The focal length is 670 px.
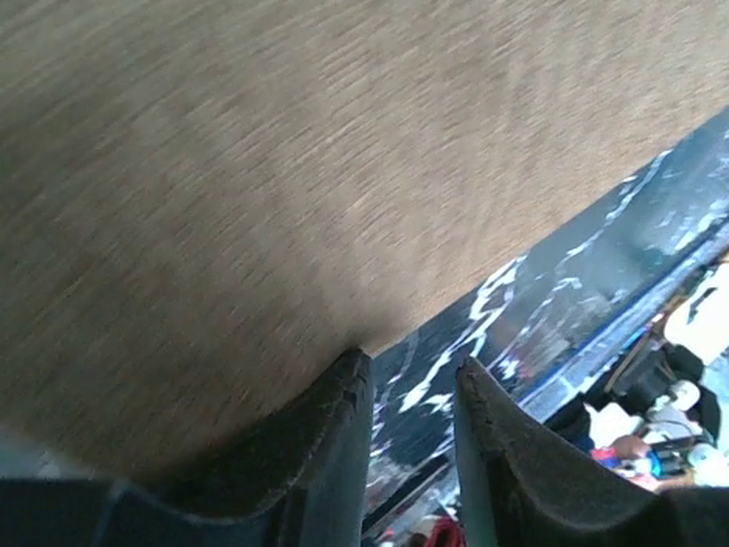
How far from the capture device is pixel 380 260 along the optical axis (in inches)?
4.78

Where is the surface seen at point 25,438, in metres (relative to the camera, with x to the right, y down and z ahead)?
(-0.044, 0.022, 0.090)

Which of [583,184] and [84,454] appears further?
[583,184]

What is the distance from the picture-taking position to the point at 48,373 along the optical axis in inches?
3.27

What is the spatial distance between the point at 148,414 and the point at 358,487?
0.154 feet

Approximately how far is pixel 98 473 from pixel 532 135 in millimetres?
94

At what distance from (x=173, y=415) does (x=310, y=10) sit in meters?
0.07

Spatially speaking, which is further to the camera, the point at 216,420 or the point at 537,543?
the point at 216,420

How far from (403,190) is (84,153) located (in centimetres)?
5.6

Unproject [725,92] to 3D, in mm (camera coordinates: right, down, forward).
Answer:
(106, -53, 189)

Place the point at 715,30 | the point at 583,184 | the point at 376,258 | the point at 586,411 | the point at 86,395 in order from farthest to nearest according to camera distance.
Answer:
the point at 586,411 > the point at 583,184 > the point at 715,30 > the point at 376,258 > the point at 86,395

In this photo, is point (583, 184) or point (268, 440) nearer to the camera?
point (268, 440)

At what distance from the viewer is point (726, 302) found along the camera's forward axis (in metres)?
0.94

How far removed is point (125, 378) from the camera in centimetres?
9.4

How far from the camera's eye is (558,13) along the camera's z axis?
0.325ft

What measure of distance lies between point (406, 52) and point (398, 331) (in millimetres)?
83

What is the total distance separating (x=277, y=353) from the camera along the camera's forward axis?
0.397 feet

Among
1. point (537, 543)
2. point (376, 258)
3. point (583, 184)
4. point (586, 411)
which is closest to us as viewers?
point (537, 543)

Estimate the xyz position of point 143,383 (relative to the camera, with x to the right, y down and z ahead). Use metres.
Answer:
(-0.031, 0.016, 0.098)

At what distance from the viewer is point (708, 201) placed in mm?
352

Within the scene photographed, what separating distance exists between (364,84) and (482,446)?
0.05m

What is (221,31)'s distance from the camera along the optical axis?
63 mm

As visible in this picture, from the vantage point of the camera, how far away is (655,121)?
165 millimetres
